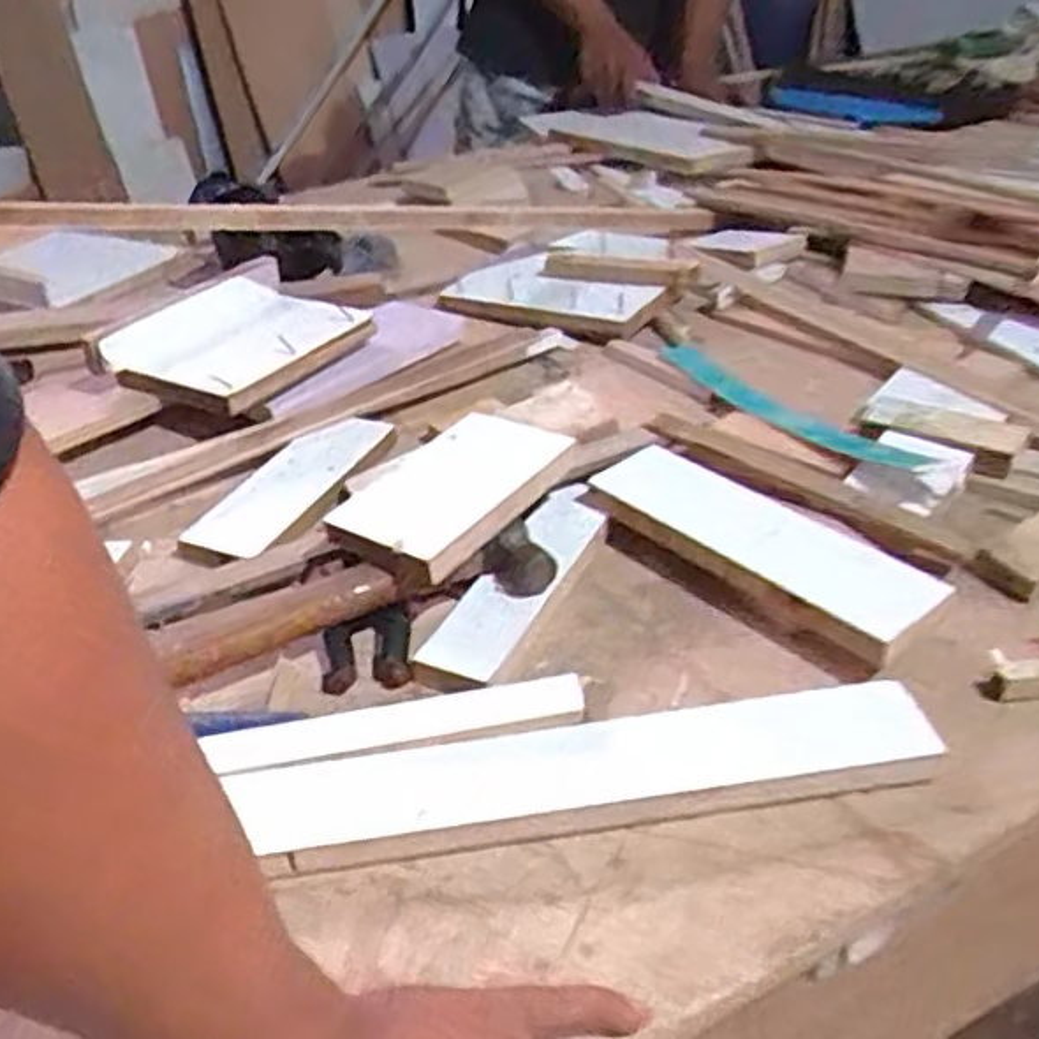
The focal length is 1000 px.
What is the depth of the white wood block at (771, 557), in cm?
60.6
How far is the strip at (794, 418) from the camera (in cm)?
75.5
